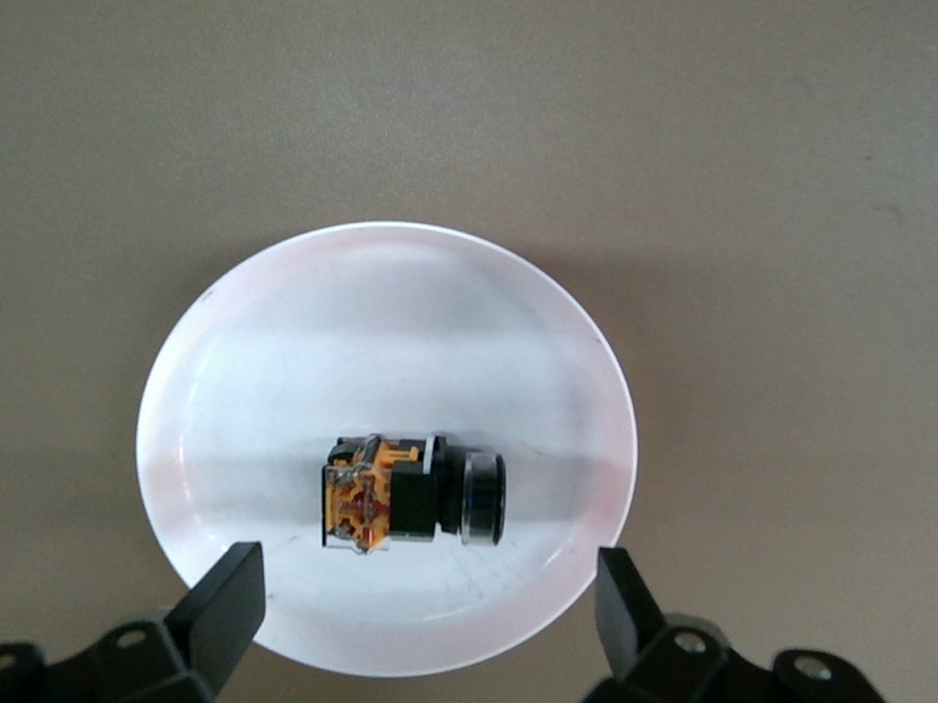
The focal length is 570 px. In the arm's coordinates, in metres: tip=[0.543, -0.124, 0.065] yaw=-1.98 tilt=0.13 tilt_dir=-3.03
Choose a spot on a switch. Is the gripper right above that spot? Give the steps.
Switch: at (389, 491)
Spot straight below the gripper: (433, 495)
Offset right in the image ≈ -0.016 m
Offset up in the image ≈ 0.002 m
Image right, in the arm's axes = (cos(yaw), sin(yaw)) = (cos(-1.98), sin(-1.98)) = (-0.398, -0.917)
Image up, in the arm's axes = (-sin(yaw), cos(yaw)) = (0.917, -0.398)
Move = offset right × image right + offset up × image up = -0.016 × (-0.398, -0.917) + 0.002 × (0.917, -0.398) = (0.008, 0.014) m
New position = tip + move = (0.543, -0.124) + (0.008, 0.014) = (0.551, -0.110) m
Distance to move = √(0.008² + 0.014²) = 0.016 m
Lined up (within 0.02 m)? 0.016 < 0.02, so yes
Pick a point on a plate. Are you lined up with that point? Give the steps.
Plate: at (368, 324)
Spot straight below the gripper: (433, 495)
Offset right in the image ≈ -0.022 m
Offset up in the image ≈ 0.058 m
Image right, in the arm's axes = (cos(yaw), sin(yaw)) = (cos(-1.98), sin(-1.98)) = (-0.398, -0.917)
Image up, in the arm's axes = (-sin(yaw), cos(yaw)) = (0.917, -0.398)
Move = offset right × image right + offset up × image up = -0.022 × (-0.398, -0.917) + 0.058 × (0.917, -0.398) = (0.062, -0.003) m
New position = tip + move = (0.543, -0.124) + (0.062, -0.003) = (0.605, -0.127) m
Distance to move = √(0.062² + (-0.003)²) = 0.062 m
Lined up (within 0.02 m)? 0.062 ≥ 0.02, so no
